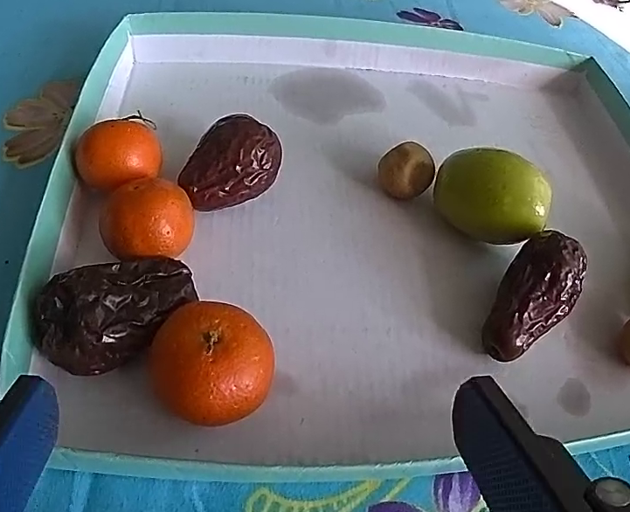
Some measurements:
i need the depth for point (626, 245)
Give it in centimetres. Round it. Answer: approximately 24 cm
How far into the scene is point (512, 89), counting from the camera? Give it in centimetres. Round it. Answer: approximately 31 cm
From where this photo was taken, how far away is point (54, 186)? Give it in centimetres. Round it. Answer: approximately 19 cm
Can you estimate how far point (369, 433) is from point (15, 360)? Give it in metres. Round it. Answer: approximately 0.12 m
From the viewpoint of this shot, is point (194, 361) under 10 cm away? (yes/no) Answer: no
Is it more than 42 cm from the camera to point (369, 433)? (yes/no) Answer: no
